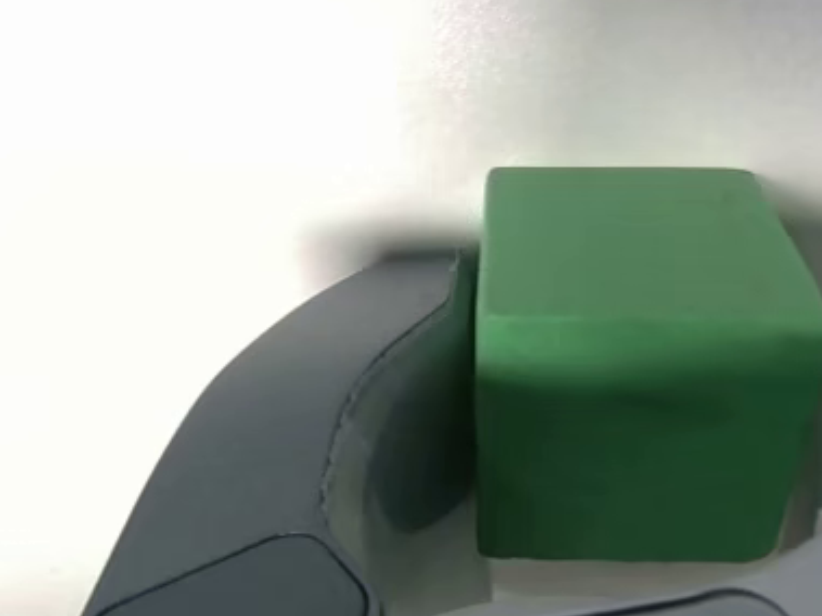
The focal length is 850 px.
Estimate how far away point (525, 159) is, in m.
0.122
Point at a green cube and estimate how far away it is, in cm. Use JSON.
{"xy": [656, 330], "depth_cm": 9.0}
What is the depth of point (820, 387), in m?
0.091
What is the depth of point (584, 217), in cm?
10.8
